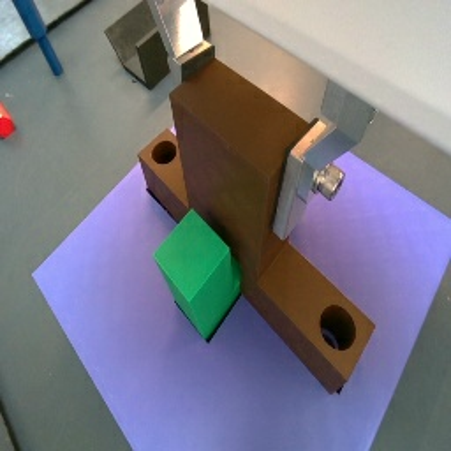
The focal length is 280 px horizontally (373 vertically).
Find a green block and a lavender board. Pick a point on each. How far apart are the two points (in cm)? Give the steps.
Green block: pixel (201, 272), depth: about 14.2 cm
Lavender board: pixel (383, 247), depth: about 19.7 cm
Gap in the image plane: about 12.7 cm
Depth gap = 19.7 - 14.2 = 5.5 cm
Straight-line distance = sqrt(gap in the image plane^2 + depth gap^2) = sqrt(12.7^2 + 5.5^2) = 13.8 cm
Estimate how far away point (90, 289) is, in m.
0.204
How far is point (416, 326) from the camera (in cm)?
17.4
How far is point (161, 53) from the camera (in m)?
0.360
